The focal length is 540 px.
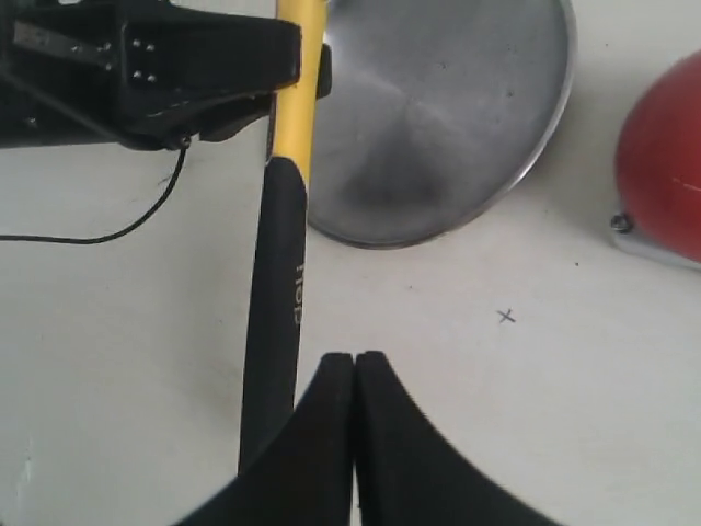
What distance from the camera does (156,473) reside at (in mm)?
399

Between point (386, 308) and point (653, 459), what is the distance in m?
0.146

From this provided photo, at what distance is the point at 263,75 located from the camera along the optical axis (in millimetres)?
183

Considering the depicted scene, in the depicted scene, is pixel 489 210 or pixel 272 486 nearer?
pixel 272 486

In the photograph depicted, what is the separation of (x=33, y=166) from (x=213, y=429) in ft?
1.385

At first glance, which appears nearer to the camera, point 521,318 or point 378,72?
point 521,318

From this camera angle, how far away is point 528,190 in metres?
0.281

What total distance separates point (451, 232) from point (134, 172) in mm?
330

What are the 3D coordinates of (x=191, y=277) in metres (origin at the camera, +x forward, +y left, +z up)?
(0.424, 0.124, -0.028)

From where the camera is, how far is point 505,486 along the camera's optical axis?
25.5 cm

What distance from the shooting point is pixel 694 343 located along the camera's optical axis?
0.226 m

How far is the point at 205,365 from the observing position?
393 millimetres

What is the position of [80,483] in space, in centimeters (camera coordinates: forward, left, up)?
(45.0, 22.1, -19.9)

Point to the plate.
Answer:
(460, 99)

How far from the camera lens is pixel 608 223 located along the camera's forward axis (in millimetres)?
256

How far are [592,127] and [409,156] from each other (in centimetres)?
10.1

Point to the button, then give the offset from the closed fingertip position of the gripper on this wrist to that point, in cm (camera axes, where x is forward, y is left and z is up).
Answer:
(663, 164), offset (7.8, -11.3, 6.2)

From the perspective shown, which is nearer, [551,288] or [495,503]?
[495,503]

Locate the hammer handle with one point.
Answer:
(276,297)

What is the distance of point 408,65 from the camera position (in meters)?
0.343
